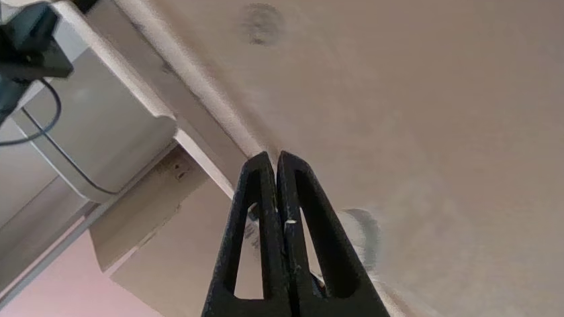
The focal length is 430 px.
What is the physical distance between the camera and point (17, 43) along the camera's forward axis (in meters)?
0.415

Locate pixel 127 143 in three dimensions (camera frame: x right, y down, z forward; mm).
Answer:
(-301, -29, 814)

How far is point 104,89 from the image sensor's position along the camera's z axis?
0.810 m

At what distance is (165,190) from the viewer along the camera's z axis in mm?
942

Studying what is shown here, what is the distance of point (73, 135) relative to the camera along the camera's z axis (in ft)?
2.591

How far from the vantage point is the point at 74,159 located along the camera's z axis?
78.7cm

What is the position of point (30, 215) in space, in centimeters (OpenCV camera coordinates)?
(-67.0, 15.1, 108.0)

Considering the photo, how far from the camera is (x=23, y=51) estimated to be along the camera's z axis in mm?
420

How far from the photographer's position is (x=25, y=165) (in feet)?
3.464

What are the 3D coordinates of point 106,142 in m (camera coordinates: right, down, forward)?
(-0.338, -0.031, 0.803)

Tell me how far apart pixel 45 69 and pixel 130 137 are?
1.272ft

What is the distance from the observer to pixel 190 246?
919mm

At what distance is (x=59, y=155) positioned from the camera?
779mm
